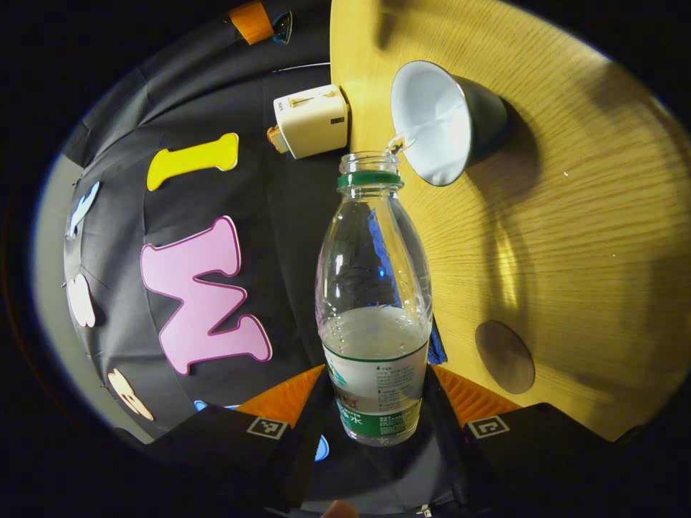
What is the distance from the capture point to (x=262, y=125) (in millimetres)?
576

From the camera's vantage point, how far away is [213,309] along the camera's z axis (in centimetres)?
44.7

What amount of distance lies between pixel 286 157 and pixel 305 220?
0.228 meters

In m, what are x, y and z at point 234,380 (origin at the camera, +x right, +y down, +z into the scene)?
(-0.267, 0.304, 0.418)

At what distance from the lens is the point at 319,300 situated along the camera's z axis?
104 millimetres

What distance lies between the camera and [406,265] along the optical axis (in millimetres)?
94

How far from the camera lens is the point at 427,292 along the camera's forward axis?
0.327 feet

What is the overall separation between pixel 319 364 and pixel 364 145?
529 mm

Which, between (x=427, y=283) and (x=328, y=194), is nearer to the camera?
(x=427, y=283)

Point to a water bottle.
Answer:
(373, 302)

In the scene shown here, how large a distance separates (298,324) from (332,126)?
0.508 metres

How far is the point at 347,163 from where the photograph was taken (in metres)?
0.097

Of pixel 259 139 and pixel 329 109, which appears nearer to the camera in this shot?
pixel 329 109

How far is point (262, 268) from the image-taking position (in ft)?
1.615

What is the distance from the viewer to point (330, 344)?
100 millimetres

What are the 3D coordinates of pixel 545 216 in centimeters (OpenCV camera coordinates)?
(10.4, -2.7, 8.7)

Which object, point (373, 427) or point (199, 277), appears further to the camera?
point (199, 277)

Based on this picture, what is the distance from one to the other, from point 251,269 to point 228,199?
0.214m
